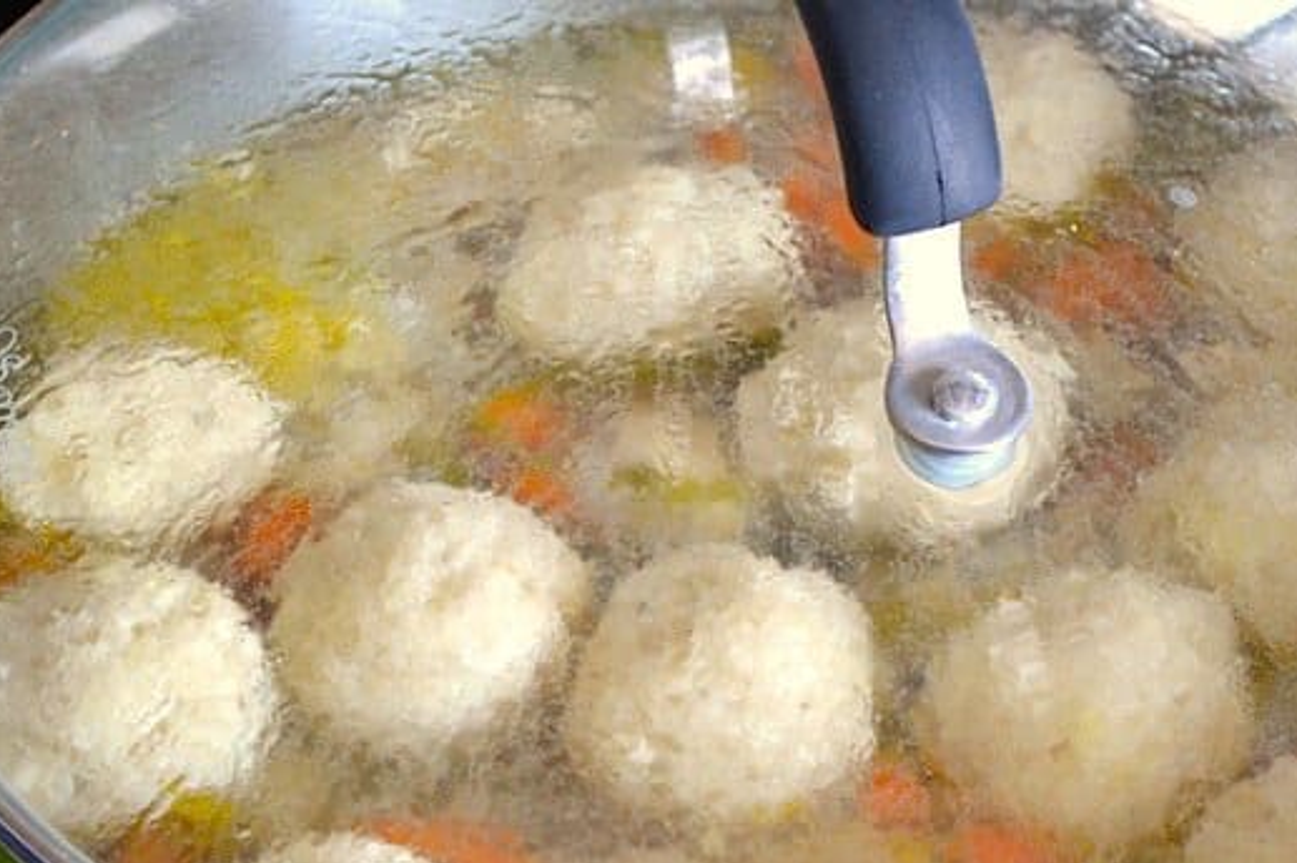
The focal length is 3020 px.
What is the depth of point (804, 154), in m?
0.514
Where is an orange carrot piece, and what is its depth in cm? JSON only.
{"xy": [470, 854], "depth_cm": 45.0}
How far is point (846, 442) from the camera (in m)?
0.468
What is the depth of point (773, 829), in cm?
44.8
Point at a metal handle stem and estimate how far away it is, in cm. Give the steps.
Position in the image: (924, 289)
Edge pixels: (919, 344), (926, 232)
Apparent size = sqrt((926 - 919)^2 + (344 - 232)^2) = 112 px
True size: about 1.7 cm
Distance = focal length * true size / apparent size = 3020 * 1.7 / 112 = 45.8 cm
